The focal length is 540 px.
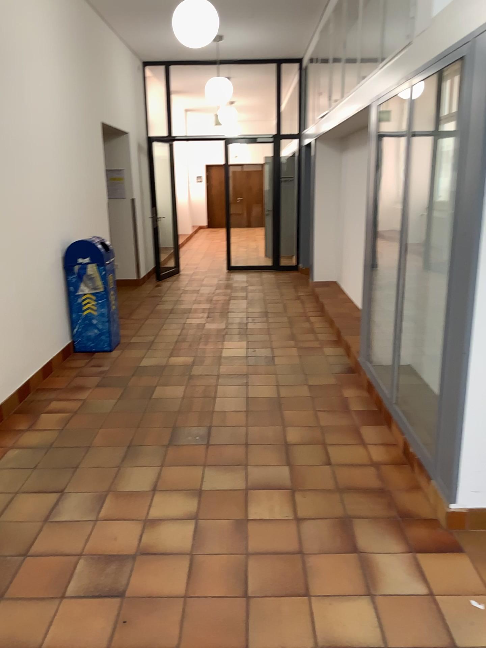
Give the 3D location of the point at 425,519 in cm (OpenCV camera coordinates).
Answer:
(89, 98, 261)

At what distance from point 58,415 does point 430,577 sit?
263 centimetres

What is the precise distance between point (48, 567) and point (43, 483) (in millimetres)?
704

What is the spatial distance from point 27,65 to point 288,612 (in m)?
4.10

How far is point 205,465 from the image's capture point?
3107 mm

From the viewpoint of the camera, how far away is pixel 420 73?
3.05 meters

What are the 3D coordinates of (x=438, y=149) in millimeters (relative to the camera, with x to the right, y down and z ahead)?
(1290, -1102, 3541)

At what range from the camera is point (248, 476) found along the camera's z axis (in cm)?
300

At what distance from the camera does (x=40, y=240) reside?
4.41 metres

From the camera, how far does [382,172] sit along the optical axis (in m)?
3.98

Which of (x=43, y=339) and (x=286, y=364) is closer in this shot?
(x=43, y=339)

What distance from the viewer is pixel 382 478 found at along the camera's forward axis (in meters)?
2.97

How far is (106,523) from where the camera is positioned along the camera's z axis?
8.52 ft

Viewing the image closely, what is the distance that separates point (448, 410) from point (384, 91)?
2.43m

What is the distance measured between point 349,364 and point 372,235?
1187mm

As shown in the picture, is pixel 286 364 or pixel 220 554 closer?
pixel 220 554

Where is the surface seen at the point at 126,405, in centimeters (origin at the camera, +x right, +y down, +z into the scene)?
(-84, 64, 393)

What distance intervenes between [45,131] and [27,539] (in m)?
3.37

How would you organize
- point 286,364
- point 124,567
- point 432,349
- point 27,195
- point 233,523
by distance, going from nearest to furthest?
point 124,567 < point 233,523 < point 432,349 < point 27,195 < point 286,364

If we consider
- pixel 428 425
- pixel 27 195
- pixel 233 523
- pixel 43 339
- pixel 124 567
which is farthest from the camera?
pixel 43 339

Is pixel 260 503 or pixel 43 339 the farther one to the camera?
pixel 43 339

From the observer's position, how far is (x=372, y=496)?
2801 mm

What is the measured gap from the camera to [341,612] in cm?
204
